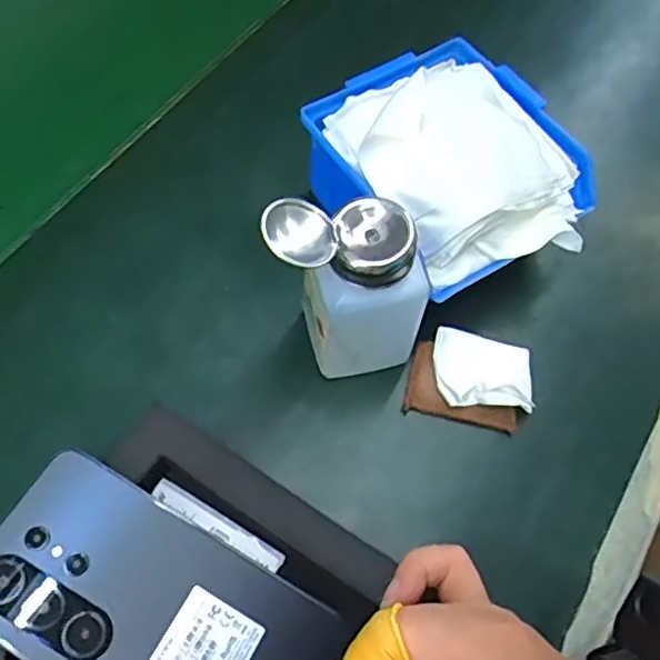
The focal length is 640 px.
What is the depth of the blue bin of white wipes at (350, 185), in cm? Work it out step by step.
Edges: (329, 213), (530, 86)
Real size ≈ 14.1 cm
Apparent size = √((530 - 329)² + (213 - 86)²) = 238 px
Distance = focal length · real size / apparent size = 640 · 14.1 / 238 = 37.9 cm
